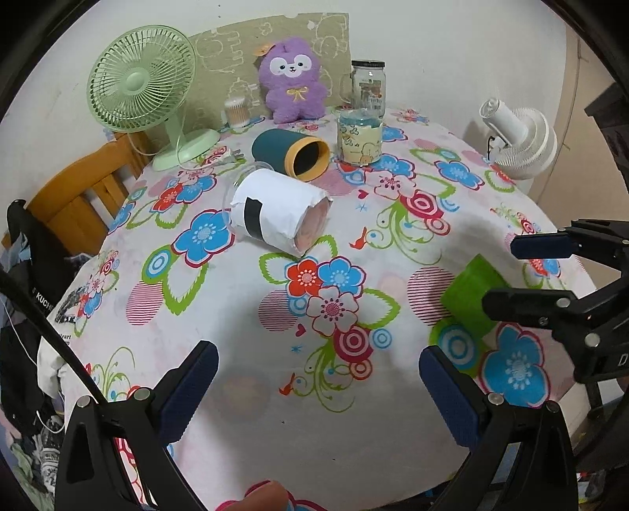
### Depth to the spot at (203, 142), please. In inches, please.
16.8 in

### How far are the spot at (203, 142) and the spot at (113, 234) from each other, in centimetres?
27.3 cm

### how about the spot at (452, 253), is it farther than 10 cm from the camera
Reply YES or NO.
YES

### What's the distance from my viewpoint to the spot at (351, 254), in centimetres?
22.4 cm

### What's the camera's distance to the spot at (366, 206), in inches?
10.4 in

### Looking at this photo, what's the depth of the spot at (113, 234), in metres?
0.296 m

